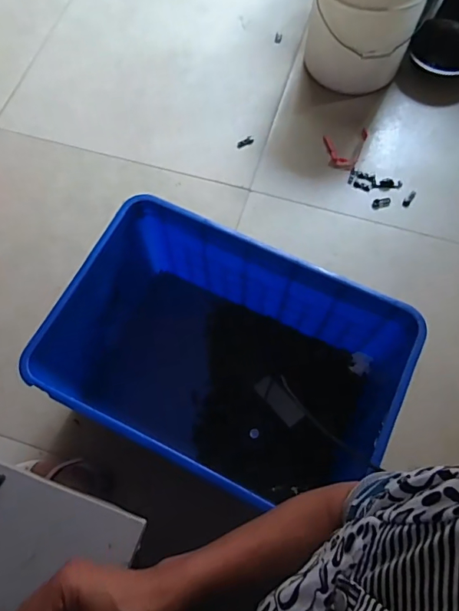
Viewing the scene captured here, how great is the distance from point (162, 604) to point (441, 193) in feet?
4.093

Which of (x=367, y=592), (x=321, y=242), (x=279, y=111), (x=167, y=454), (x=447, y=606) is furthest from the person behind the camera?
(x=279, y=111)

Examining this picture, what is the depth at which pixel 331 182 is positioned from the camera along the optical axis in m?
1.282

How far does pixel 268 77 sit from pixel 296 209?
19.69 inches

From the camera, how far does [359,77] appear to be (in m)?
1.328

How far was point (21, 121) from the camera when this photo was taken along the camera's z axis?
1385 mm

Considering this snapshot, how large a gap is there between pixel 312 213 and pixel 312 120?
319 mm

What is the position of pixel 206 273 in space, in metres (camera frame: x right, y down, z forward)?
(-0.054, -0.072, 1.020)

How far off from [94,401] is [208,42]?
125.0 centimetres

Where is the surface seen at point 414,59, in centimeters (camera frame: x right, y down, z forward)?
(58.3, -77.5, 143.2)

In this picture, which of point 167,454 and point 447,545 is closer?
point 447,545

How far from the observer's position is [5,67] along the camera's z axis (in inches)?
57.79

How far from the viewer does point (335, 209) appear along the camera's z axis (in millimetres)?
1254

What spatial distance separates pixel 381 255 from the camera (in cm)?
119.8

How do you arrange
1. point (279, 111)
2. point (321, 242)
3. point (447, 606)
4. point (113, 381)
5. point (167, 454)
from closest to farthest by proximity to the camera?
point (447, 606)
point (167, 454)
point (113, 381)
point (321, 242)
point (279, 111)

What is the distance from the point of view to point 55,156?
1344 millimetres

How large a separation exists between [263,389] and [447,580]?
762 millimetres

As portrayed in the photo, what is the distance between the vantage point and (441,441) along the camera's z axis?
1.031m

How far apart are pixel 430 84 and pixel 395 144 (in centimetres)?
29.8

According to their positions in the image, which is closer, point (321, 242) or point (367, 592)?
point (367, 592)

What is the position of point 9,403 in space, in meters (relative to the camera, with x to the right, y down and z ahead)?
(-0.531, 0.237, 1.066)

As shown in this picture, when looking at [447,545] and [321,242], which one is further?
[321,242]

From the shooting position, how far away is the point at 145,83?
4.730ft
